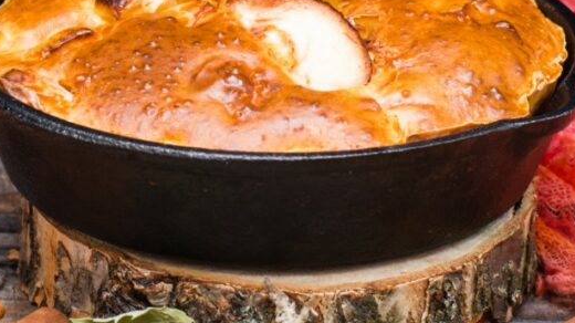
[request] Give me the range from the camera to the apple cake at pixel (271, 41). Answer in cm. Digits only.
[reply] 65.0
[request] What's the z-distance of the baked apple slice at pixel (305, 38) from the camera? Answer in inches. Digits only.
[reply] 25.5
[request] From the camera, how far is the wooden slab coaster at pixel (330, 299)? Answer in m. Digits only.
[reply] 0.614
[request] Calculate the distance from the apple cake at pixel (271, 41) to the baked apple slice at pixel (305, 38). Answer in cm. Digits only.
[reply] 1.0
